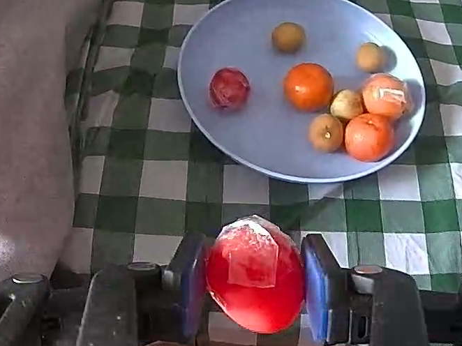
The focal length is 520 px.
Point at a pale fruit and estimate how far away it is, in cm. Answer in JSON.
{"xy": [347, 105], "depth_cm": 39.0}
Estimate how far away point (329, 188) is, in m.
0.369
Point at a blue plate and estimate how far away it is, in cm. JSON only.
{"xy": [265, 134], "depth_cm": 38.9}
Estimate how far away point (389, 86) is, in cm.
38.7
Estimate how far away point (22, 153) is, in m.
0.274
